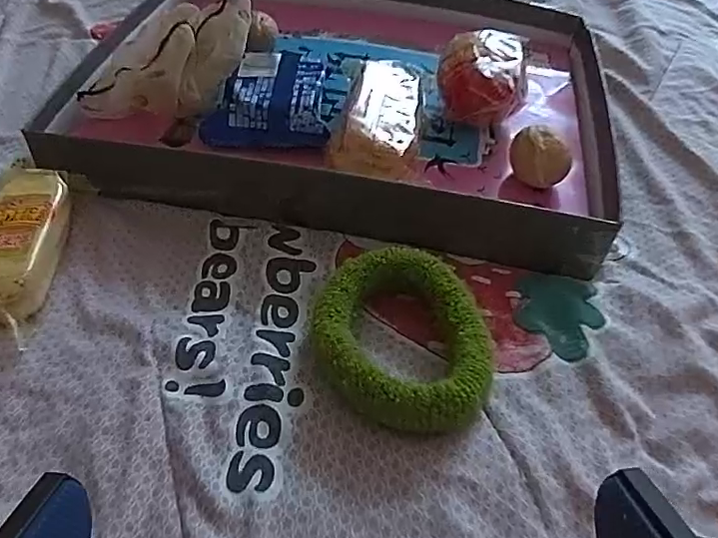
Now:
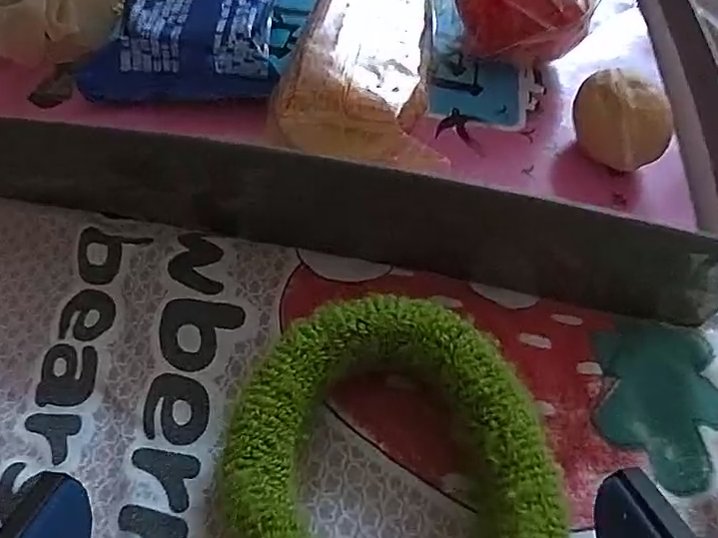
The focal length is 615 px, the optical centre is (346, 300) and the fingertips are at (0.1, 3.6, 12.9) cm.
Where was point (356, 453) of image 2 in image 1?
[380, 329]
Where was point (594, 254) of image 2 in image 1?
[520, 236]
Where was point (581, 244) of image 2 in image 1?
[506, 225]
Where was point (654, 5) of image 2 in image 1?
[581, 78]
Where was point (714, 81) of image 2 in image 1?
[606, 132]
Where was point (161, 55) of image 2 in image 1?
[256, 117]
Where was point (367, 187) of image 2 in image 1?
[385, 198]
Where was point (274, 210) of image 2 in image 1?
[328, 211]
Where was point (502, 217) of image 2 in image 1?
[466, 217]
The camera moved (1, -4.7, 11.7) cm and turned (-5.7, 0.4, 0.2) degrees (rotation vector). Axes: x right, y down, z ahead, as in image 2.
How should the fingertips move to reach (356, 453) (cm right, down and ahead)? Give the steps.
Match in image 1: (380, 329)
Lens distortion: small
Corrected for the turn = (380, 329) rotated by (5.7, -0.4, -0.2) degrees = (376, 268)
Parallax in y = 268 - 453 = -185 px
Pixels from centre = 268 - 300 = -32 px
Depth = (focal length * move down - pixels from centre * move ahead) / parallax = (615 * (-4.7) - (-32) * 11.7) / (-185) = (-2890.5 - (-374.4)) / (-185) = -2516.1 / (-185) = 13.6 cm
Right of the camera = (x - centre x) * depth / focal length = (356 - 346) * 13.6 / 615 = 0.2 cm
Down from the camera = (y - centre y) * depth / focal length = (453 - 300) * 13.6 / 615 = 3.4 cm
Offset = (right, down, depth) - fingertips = (0.2, 3.4, 13.6) - (0.1, 3.6, 12.9) = (0.1, -0.2, 0.7) cm
If I closed now, would that point be between the fingertips? maybe
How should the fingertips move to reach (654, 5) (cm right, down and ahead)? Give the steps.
Match in image 1: (581, 78)
Lens distortion: too large to triangulate
Estimated depth ≈ 23.5 cm
Right of the camera ≈ 14.3 cm
Down from the camera ≈ -13.7 cm
Offset = (right, down, depth) - fingertips = (14.3, -13.7, 23.5) - (0.1, 3.6, 12.9) = (14.2, -17.3, 10.6) cm
If I closed now, would that point be between the fingertips? no
